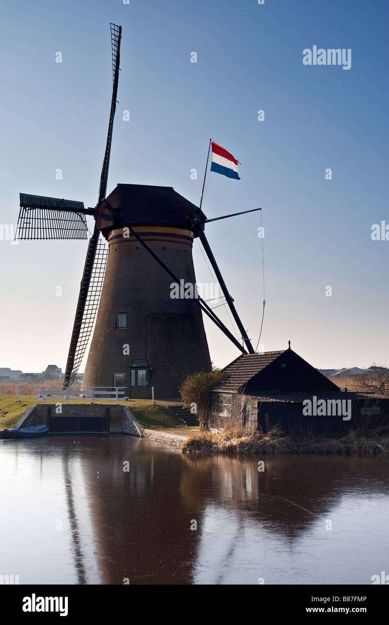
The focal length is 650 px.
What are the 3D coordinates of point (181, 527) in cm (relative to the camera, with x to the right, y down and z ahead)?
(-24, 407, 1229)

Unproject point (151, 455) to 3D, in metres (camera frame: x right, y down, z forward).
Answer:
(-1.47, 4.91, 22.33)

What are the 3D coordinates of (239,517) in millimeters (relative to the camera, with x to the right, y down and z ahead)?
(897, 4127, 13086)

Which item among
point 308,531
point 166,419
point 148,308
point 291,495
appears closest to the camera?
point 308,531

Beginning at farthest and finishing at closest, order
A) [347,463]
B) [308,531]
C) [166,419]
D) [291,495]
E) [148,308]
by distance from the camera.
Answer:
[148,308], [166,419], [347,463], [291,495], [308,531]

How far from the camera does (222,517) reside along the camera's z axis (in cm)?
1310

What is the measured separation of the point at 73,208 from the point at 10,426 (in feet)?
42.0

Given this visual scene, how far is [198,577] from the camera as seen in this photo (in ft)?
30.5

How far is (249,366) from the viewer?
88.8 feet

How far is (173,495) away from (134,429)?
14259 mm

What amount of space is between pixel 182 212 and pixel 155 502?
24.0 m

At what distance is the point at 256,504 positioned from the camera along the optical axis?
561 inches

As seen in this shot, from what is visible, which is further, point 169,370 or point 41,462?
point 169,370

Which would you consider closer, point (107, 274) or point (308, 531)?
point (308, 531)

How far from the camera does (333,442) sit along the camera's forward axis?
2341cm

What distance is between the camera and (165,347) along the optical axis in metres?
35.5

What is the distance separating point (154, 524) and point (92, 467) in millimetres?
7922

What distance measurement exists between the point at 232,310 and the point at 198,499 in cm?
2152

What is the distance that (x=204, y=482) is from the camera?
668 inches

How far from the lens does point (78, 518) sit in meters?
13.3

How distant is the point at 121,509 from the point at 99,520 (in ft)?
3.42

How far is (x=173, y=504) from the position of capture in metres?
14.4

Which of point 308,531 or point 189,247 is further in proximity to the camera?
point 189,247
